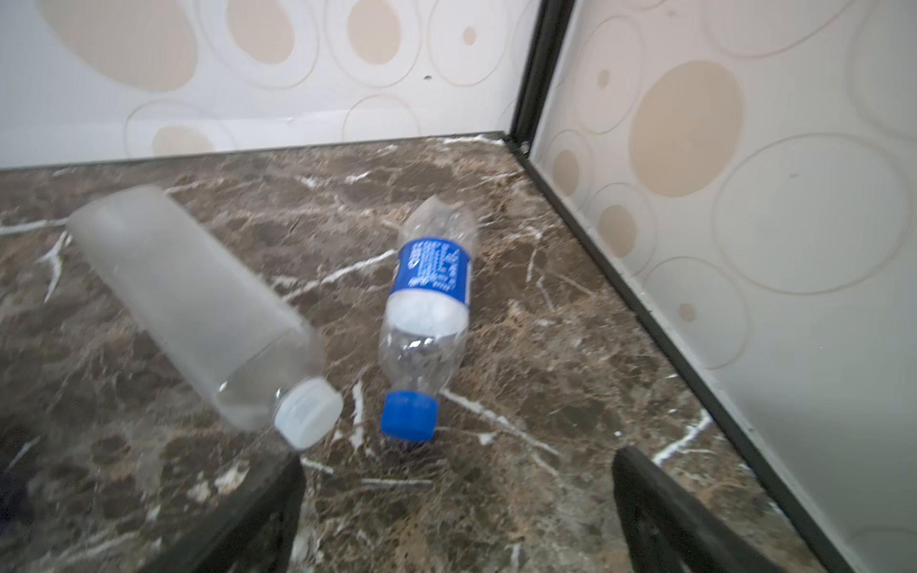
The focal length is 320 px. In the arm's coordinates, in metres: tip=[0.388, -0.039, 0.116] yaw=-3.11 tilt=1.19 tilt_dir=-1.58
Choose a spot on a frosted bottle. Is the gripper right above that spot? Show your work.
Frosted bottle: pixel (240, 344)
Spot straight below the gripper: (438, 523)
Offset right in the image ≈ -0.109 m
Offset up in the image ≈ 0.063 m
Image right, in the arm's axes = (cos(yaw), sin(yaw)) = (cos(-3.11), sin(-3.11)) = (-1.000, -0.032)
Image up, in the arm's axes = (-sin(yaw), cos(yaw)) = (0.032, -1.000)
Move = offset right × image right + offset up × image up = -0.109 × (-1.000, -0.032) + 0.063 × (0.032, -1.000) = (0.111, -0.060) m
New position = tip + move = (0.388, -0.039) + (0.111, -0.060) = (0.499, -0.099) m
Length of the move = √(0.111² + (-0.060)²) = 0.126 m
Lined up (within 0.02 m)? 0.126 ≥ 0.02, so no
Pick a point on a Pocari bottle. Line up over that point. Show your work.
Pocari bottle: pixel (425, 325)
Spot straight below the gripper: (438, 523)
Offset right in the image ≈ -0.014 m
Offset up in the image ≈ 0.086 m
Image right, in the arm's axes = (cos(yaw), sin(yaw)) = (cos(-3.11), sin(-3.11)) = (-1.000, -0.032)
Image up, in the arm's axes = (-sin(yaw), cos(yaw)) = (0.032, -1.000)
Move = offset right × image right + offset up × image up = -0.014 × (-1.000, -0.032) + 0.086 × (0.032, -1.000) = (0.017, -0.086) m
New position = tip + move = (0.388, -0.039) + (0.017, -0.086) = (0.405, -0.125) m
Length of the move = √(0.017² + (-0.086)²) = 0.088 m
Lined up to begin with (within 0.02 m)? 0.088 ≥ 0.02, so no
